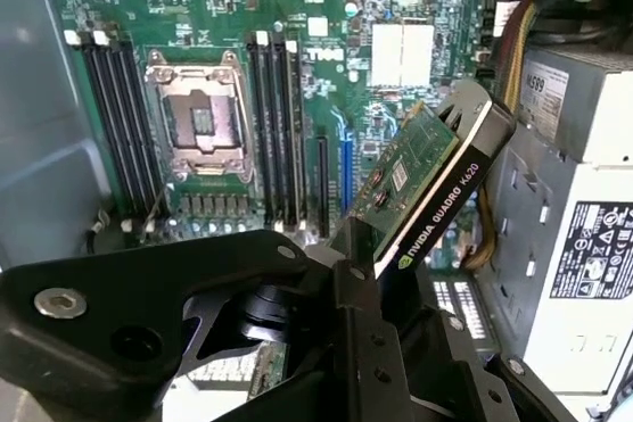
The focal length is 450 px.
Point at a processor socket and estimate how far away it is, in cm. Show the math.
Position in the image: (200, 97)
Edges: (161, 120), (245, 109)
Size in pixels = √((245 − 161)² + (120 − 109)²) = 85 px
Physical size ≈ 6.9 cm
Distance from the camera = focal length × physical size ÷ size in pixels = 450 × 6.9 ÷ 85 = 36.5 cm
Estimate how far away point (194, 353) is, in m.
0.092
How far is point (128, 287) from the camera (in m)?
0.075
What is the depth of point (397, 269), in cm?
13.8
